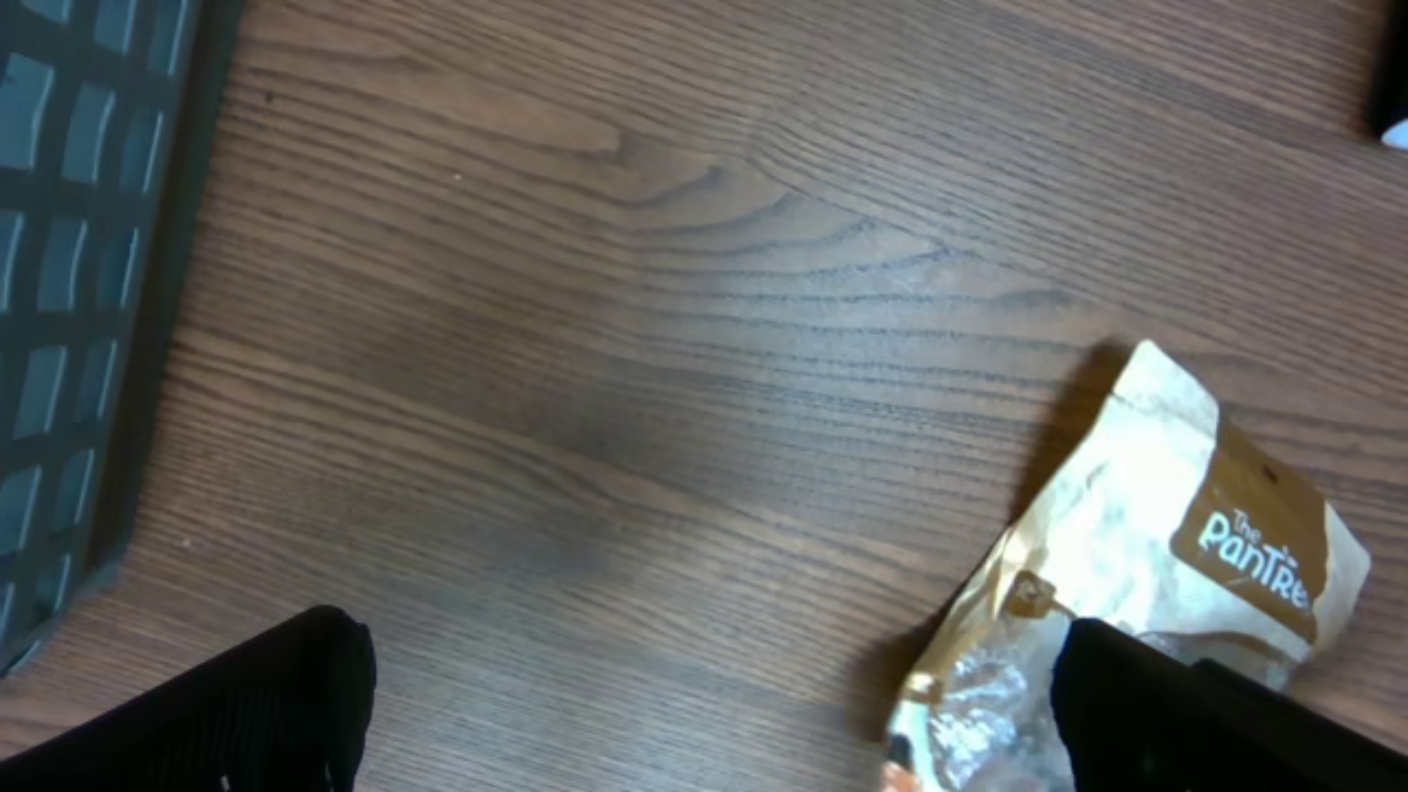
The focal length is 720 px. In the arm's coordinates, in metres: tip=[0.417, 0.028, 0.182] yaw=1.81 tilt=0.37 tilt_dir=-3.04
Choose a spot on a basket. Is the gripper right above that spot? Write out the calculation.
Basket: at (91, 287)
Where the gripper would land: (678, 437)
Error right in the image ~ -0.172 m
Error up in the image ~ 0.053 m
Image right, in the arm's axes = (cos(yaw), sin(yaw)) = (cos(1.81), sin(1.81)) = (-0.237, 0.972)
Image up, in the arm's axes = (-sin(yaw), cos(yaw)) = (-0.972, -0.237)
Move = error right * image right + error up * image up = -0.172 * (-0.237, 0.972) + 0.053 * (-0.972, -0.237) = (-0.011, -0.180) m
Goal = tip + move = (0.417, 0.028) + (-0.011, -0.180) = (0.406, -0.152) m
Distance to move = sqrt((-0.011)**2 + (-0.180)**2) = 0.180 m
Lined up (within 0.02 m)? 0.180 >= 0.02, so no
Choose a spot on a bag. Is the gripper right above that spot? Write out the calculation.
Bag: at (1191, 529)
Where the gripper would land: (678, 437)
Error right in the image ~ 0.193 m
Error up in the image ~ -0.031 m
Image right, in the arm's axes = (cos(yaw), sin(yaw)) = (cos(1.81), sin(1.81)) = (-0.237, 0.972)
Image up, in the arm's axes = (-sin(yaw), cos(yaw)) = (-0.972, -0.237)
Move = error right * image right + error up * image up = 0.193 * (-0.237, 0.972) + (-0.031) * (-0.972, -0.237) = (-0.016, 0.195) m
Goal = tip + move = (0.417, 0.028) + (-0.016, 0.195) = (0.401, 0.223) m
Distance to move = sqrt((-0.016)**2 + 0.195**2) = 0.196 m
Lined up (within 0.02 m)? 0.196 >= 0.02, so no
